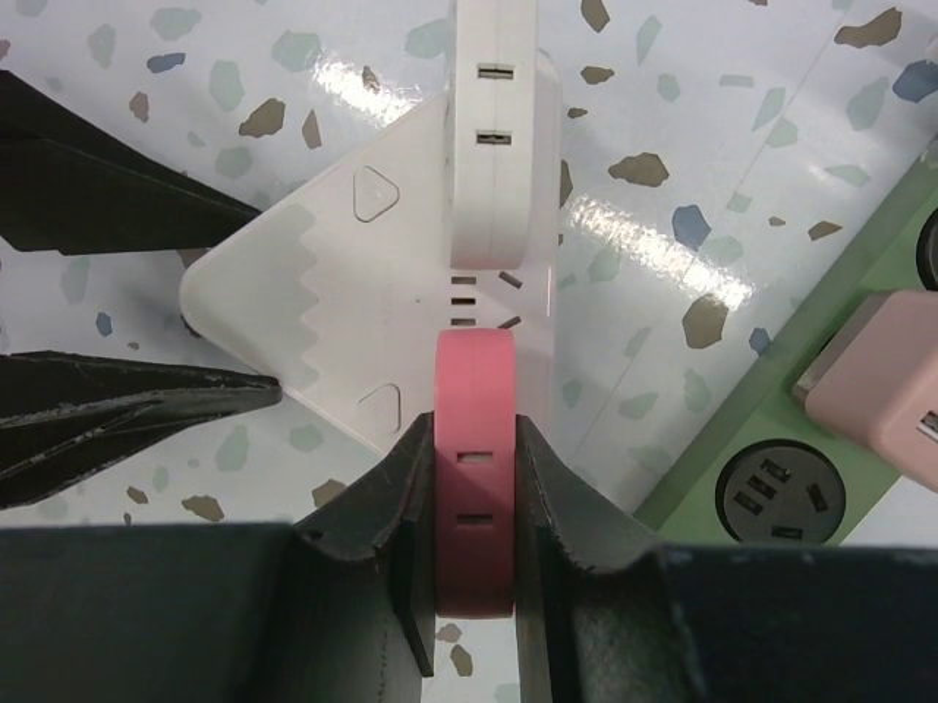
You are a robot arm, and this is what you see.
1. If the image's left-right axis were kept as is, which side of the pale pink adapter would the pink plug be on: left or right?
left
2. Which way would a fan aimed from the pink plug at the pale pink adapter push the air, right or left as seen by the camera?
right
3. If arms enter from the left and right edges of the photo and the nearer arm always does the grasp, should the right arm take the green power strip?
yes
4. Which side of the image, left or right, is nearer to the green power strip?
right
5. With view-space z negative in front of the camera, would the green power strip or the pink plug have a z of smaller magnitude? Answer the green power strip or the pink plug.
the pink plug
